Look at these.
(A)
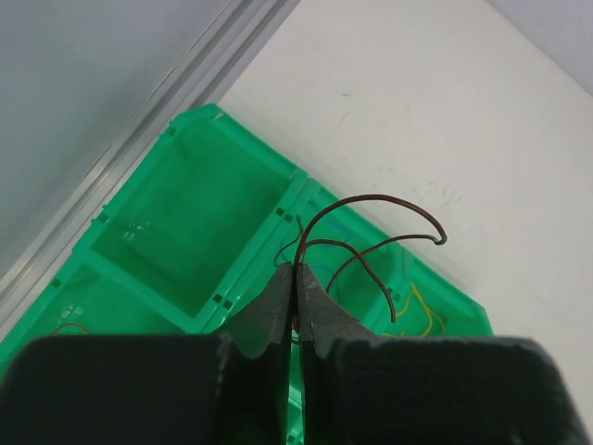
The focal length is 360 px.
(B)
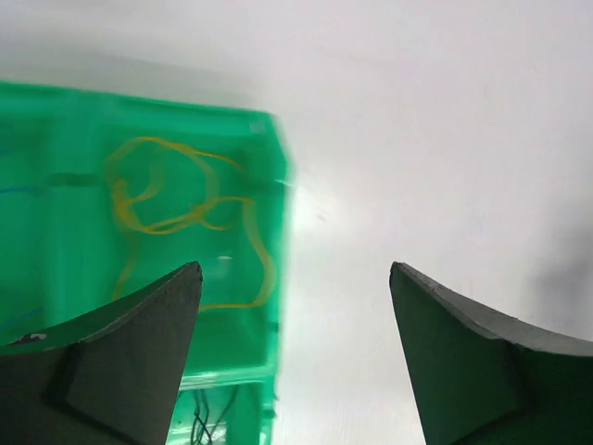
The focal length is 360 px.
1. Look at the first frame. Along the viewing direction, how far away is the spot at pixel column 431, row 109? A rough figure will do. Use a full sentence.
The scene depth at the spot at pixel column 431, row 109 is 425 mm.
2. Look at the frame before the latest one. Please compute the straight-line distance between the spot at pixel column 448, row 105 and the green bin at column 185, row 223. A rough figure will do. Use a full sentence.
The segment joining the spot at pixel column 448, row 105 and the green bin at column 185, row 223 has a length of 330 mm.
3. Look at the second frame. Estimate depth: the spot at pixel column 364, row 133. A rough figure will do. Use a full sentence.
The scene depth at the spot at pixel column 364, row 133 is 324 mm.
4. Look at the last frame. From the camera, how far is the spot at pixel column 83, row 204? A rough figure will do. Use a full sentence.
The spot at pixel column 83, row 204 is at a depth of 192 mm.
